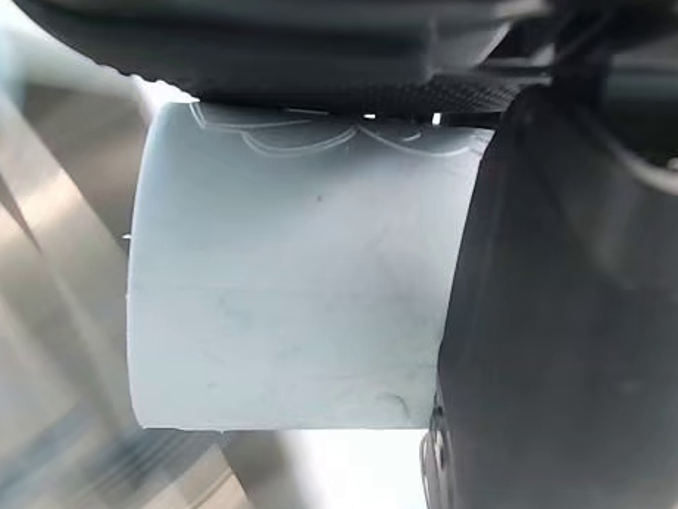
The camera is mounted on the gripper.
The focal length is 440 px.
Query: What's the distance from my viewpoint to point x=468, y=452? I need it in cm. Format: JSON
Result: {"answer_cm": 6.9}
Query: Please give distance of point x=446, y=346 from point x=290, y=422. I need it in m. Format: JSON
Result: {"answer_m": 0.035}
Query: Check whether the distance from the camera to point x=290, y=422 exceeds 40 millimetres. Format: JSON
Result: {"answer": true}
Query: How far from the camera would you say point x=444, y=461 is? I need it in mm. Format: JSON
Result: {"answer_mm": 75}
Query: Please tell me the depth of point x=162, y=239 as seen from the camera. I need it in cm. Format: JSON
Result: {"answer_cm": 7.5}
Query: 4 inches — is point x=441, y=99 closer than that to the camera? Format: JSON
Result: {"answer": true}
